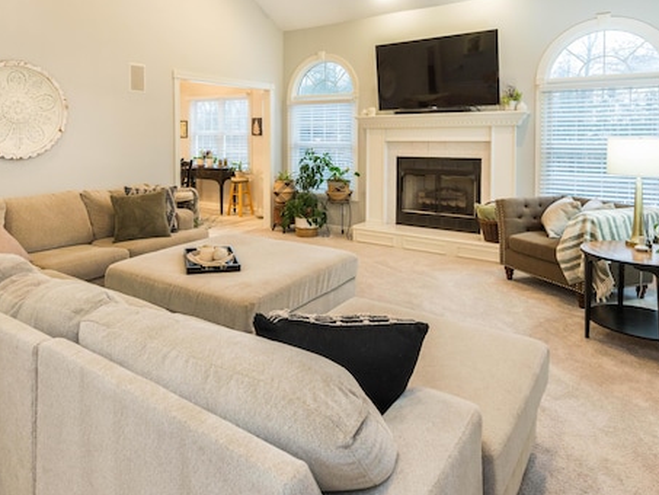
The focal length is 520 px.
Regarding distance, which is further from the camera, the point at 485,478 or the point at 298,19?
the point at 298,19

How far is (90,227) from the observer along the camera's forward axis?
4595 mm

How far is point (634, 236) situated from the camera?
375 centimetres

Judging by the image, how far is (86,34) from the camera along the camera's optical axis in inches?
193

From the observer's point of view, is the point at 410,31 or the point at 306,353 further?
the point at 410,31

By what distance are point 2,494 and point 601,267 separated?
3967 mm

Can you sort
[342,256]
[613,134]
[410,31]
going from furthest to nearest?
1. [410,31]
2. [613,134]
3. [342,256]

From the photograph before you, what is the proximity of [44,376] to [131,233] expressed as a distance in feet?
11.2

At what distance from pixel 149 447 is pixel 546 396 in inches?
94.3

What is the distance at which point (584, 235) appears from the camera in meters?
4.15

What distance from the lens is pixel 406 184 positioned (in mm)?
6965

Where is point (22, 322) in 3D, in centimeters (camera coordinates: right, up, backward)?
(-93, -23, -152)

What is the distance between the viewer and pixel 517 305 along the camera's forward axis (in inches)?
173

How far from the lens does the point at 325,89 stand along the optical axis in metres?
7.39

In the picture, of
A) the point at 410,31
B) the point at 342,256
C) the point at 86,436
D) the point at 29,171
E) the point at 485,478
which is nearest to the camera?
the point at 86,436

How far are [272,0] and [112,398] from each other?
22.2 feet

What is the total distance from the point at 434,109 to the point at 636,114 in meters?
2.06

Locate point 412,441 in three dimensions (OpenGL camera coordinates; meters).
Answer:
(0.18, -0.44, -1.22)

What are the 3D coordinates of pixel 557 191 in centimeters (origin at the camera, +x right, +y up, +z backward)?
(245, 62, -586)

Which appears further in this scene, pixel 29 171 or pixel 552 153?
pixel 552 153

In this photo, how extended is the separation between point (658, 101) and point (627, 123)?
1.00 feet

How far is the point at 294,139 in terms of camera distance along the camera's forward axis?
25.5 feet

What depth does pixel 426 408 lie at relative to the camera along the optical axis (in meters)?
1.37
